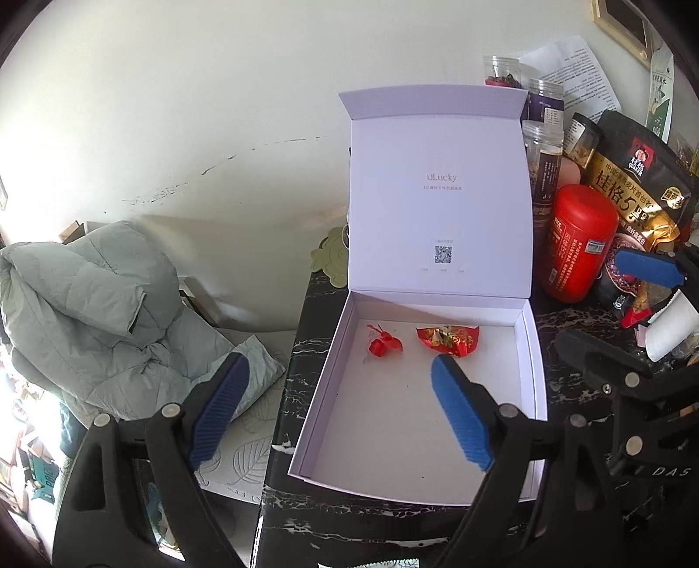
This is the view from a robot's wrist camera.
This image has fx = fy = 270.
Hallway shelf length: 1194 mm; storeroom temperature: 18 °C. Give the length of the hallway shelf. 1194 mm
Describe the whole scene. An open pale lavender box holding two small red wrapped items sits on a black marbled surface, with black and blue gripper fingers in front of it. Jars, a red container and food packages are crowded together on the right. On the left, a puffy grey-green jacket or cover is draped over a seat beside a scuffed white wall.
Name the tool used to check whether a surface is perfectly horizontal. A spirit level
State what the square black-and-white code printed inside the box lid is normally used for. It is normally scanned with a phone to open a link or get information.
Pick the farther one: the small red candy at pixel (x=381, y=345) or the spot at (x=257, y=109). the spot at (x=257, y=109)
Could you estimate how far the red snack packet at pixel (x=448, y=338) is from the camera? ~11.3 inches
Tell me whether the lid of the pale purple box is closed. No, the lid of the box is standing open.
